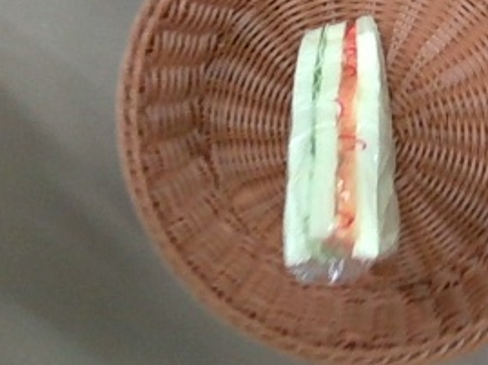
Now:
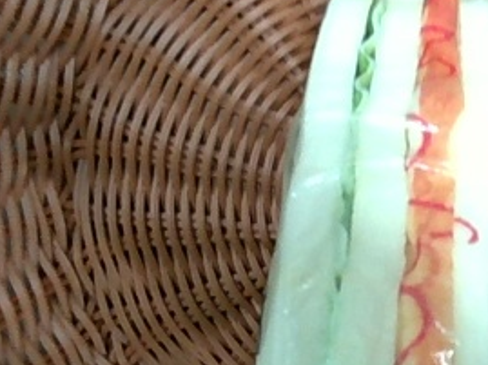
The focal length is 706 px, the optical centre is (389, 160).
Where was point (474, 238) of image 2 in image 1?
[364, 147]
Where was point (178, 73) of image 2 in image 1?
[245, 91]
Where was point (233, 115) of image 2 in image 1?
[275, 105]
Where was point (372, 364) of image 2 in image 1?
[324, 202]
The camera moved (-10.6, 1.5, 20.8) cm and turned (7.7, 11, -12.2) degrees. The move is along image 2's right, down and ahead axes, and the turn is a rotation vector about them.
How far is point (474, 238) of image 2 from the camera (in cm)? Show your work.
In image 1: (364, 147)
Lens distortion: small
With the camera's turn undone = (364, 147) rotated by (-7.7, -11, 12.2) degrees = (219, 223)
Parallax in x = 219 - 474 = -255 px
Pixels from centre = 219 - 389 = -170 px
Depth = (focal length * move right - pixels from centre * move ahead) / parallax = (706 * (-10.6) - (-170) * 20.8) / (-255) = (-7483.6 - (-3536)) / (-255) = -3947.6 / (-255) = 15.5 cm
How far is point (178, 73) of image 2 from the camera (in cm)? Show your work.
In image 1: (245, 91)
Lens distortion: small
With the camera's turn undone = (245, 91) rotated by (-7.7, -11, 12.2) degrees = (108, 139)
Parallax in x = 108 - 178 = -70 px
Pixels from centre = 108 - 389 = -281 px
Depth = (focal length * move right - pixels from centre * move ahead) / parallax = (706 * (-10.6) - (-281) * 20.8) / (-70) = (-7483.6 - (-5844.8)) / (-70) = -1638.8 / (-70) = 23.4 cm
